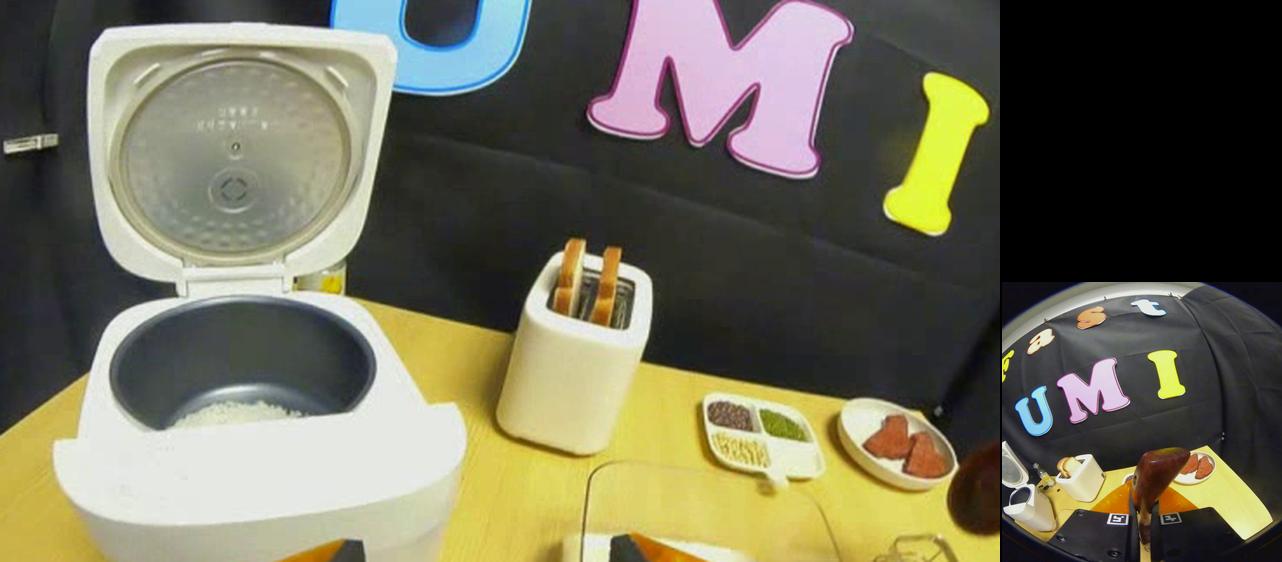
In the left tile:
Operator: To pick up the chopstick holder near 573,373, how wide is it across in inches?
Robot: 4.7 inches.
Operator: For this image, determine the depth of the chopstick holder near 573,373. Measure in inches.
Robot: 19.7 inches.
